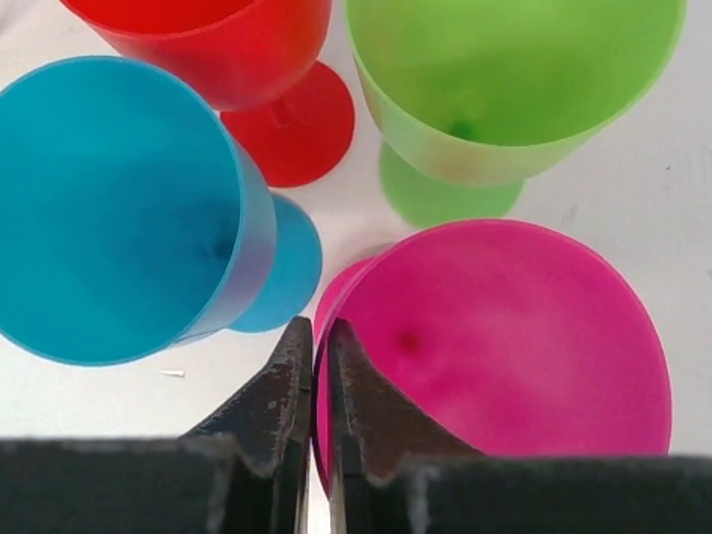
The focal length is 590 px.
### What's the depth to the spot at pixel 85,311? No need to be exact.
roughly 18 centimeters

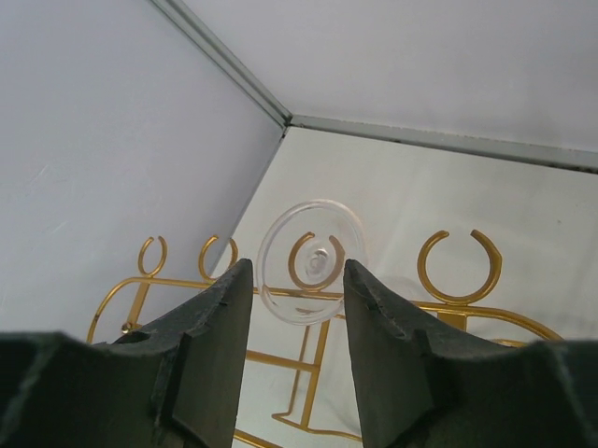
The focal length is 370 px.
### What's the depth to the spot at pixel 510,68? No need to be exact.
roughly 39 centimeters

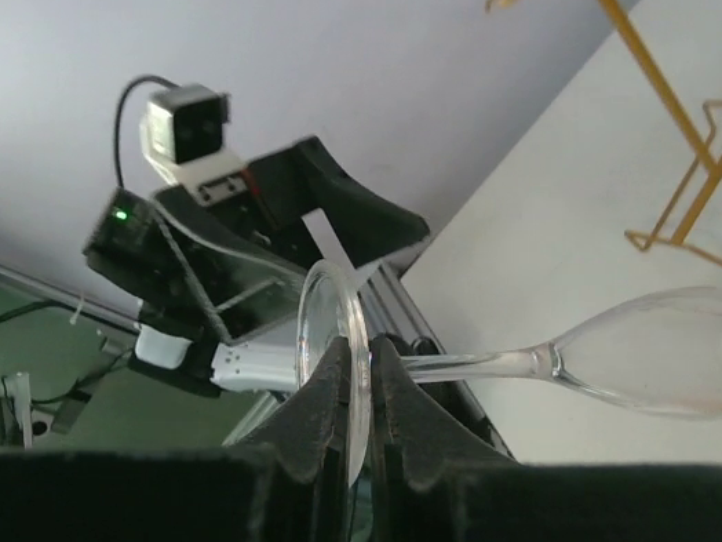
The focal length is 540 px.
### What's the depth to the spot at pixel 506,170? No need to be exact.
roughly 79 centimeters

